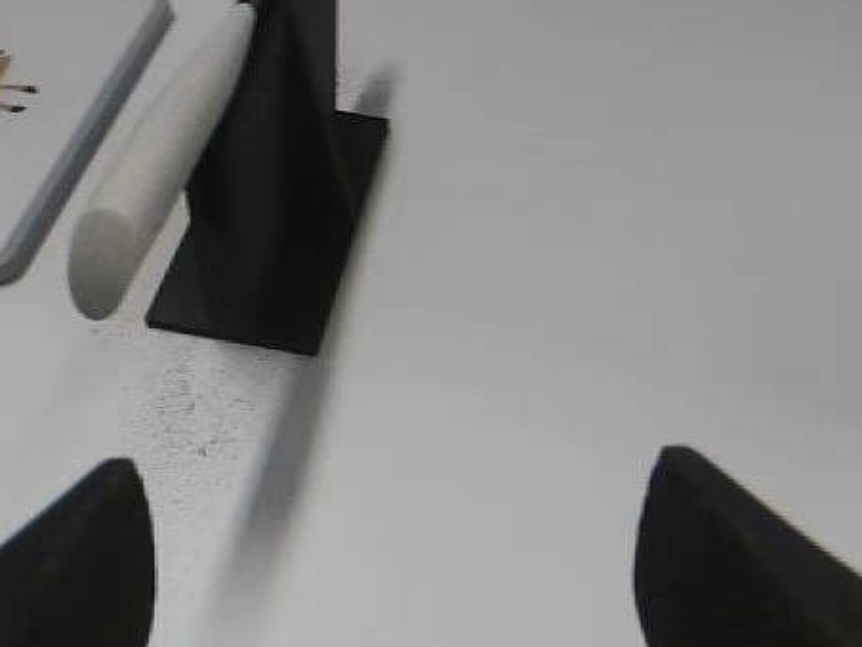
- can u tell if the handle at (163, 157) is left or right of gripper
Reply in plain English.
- Left!
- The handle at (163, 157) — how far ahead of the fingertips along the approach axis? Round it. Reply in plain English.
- 17 centimetres ahead.
